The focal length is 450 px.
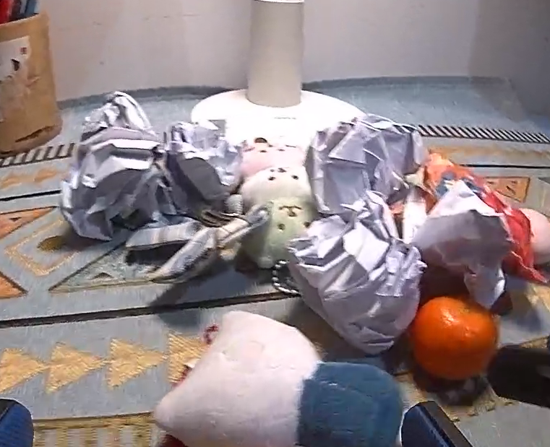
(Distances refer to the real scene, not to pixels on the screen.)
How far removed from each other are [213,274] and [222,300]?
0.77 inches

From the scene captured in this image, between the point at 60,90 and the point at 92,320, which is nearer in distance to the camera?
the point at 92,320

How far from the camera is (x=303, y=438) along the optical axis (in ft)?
0.412

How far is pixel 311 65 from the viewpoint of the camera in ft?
1.536

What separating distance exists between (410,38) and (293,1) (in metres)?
0.190

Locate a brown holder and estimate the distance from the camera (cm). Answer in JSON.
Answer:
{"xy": [9, 90], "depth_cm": 31.5}

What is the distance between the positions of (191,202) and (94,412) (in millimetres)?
135

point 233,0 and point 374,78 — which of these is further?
point 374,78

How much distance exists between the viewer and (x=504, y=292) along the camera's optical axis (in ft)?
0.775

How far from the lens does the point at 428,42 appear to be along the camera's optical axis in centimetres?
48.1

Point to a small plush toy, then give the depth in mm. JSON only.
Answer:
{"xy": [277, 408], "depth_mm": 128}

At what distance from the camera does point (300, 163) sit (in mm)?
281

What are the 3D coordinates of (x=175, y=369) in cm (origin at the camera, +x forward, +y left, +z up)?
(17.8, 4.1, -6.2)

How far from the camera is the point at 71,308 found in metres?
0.202

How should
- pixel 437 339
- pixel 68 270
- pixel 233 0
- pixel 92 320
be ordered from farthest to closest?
1. pixel 233 0
2. pixel 68 270
3. pixel 92 320
4. pixel 437 339

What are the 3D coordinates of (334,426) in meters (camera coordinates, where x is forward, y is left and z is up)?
(0.123, -0.019, -0.060)

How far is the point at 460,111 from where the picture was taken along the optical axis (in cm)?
49.5

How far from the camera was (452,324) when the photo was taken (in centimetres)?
17.2

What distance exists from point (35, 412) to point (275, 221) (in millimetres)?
146
